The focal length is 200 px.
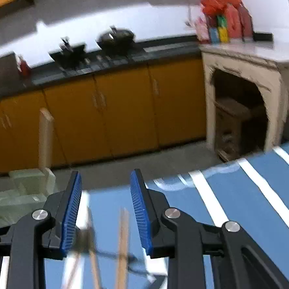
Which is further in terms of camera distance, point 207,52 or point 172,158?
point 172,158

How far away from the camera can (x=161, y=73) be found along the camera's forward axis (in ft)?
4.324

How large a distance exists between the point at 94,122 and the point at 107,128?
10.5cm

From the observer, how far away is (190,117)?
5.016 ft

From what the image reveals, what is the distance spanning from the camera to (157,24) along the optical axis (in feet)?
5.373

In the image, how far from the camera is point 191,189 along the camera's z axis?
0.414m

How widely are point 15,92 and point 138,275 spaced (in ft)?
4.626

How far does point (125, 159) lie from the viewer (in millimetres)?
1627

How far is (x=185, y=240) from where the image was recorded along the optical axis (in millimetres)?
71

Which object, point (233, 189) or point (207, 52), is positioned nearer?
point (233, 189)

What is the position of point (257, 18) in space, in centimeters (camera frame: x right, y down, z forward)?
(111.8, -109.0, 137.1)

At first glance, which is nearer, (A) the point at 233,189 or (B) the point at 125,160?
(A) the point at 233,189

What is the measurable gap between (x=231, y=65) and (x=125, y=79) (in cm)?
70.1

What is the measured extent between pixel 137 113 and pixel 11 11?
4.906ft

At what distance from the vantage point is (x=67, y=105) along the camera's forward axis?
1310mm

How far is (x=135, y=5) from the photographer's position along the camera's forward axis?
4.987 feet

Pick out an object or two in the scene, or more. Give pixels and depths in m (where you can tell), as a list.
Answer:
- cloth (270, 207): 0.328 m
- spatula handle (46, 142)
- green holder (16, 200): 0.224 m

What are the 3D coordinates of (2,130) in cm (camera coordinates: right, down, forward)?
(-110.5, -9.0, 129.7)
